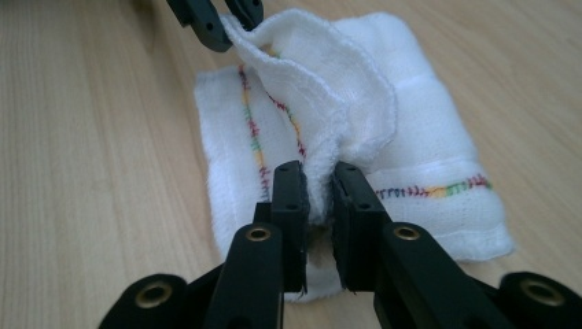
Q: Say the depth of the cloth at pixel (x=413, y=130).
a) 12.3 centimetres
b) 19.0 centimetres
A: a
Q: From this vantage point, how far off is the spot at (x=205, y=84)?
a) 18.4 centimetres
b) 27.1 centimetres
A: a
Q: How far into the scene is the spot at (x=308, y=100), counting from the camera?
a) 43.4 centimetres
b) 10.8 centimetres
c) 86.9 centimetres
d) 21.7 centimetres
A: b
Q: Check which of the spot at (x=471, y=240) and the spot at (x=401, y=93) is farther from the camera.
a) the spot at (x=471, y=240)
b) the spot at (x=401, y=93)
A: b
Q: At what distance from the camera does the spot at (x=342, y=147) appear?
a) 4.3 centimetres
b) 6.6 centimetres
c) 10.2 centimetres
d) 2.7 centimetres
A: c
Q: What distance separates the spot at (x=74, y=128) from the camera?
a) 26.6 centimetres
b) 17.1 centimetres
c) 11.0 centimetres
d) 7.1 centimetres
A: b
